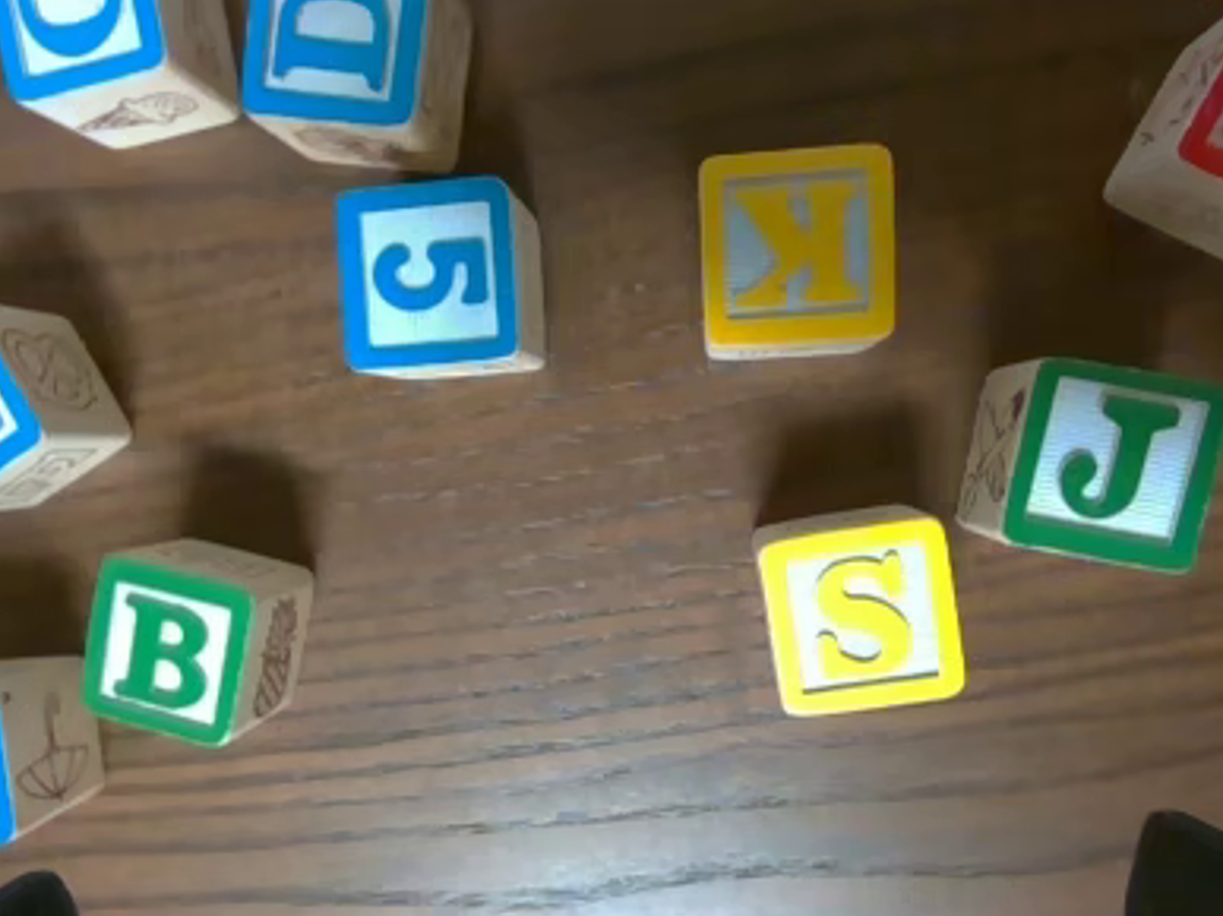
How wide does the yellow cube seen at (854, 566) measure?

1.2 in

Can I get the width of the yellow-topped end cube seen at (797, 203)?
A) 3.8 in
B) 2.1 in
C) 0.6 in
D) 1.2 in

D

